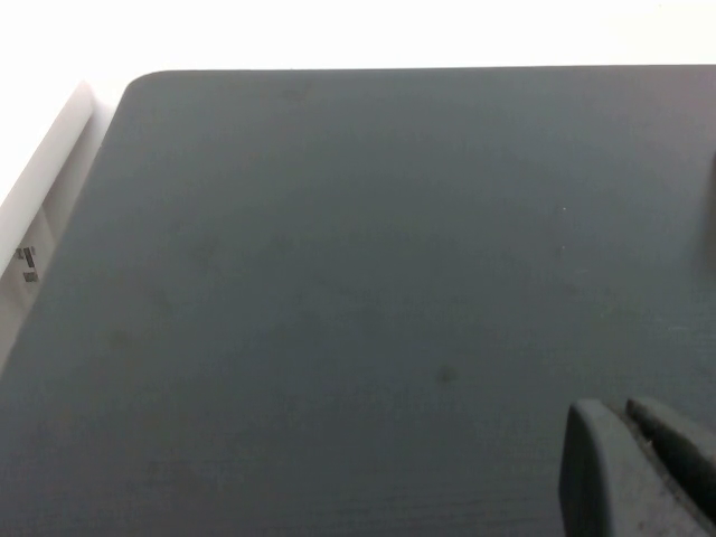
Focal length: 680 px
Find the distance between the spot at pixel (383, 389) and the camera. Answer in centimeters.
about 29.9 centimeters
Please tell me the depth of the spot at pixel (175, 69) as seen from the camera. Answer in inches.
about 21.6 inches
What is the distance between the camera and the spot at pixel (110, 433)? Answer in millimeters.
about 273 millimeters
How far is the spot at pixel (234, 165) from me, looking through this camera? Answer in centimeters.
about 42.3 centimeters
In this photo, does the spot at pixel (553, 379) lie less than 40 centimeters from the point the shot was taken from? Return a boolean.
true
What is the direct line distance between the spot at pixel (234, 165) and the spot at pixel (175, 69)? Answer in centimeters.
about 17.5 centimeters
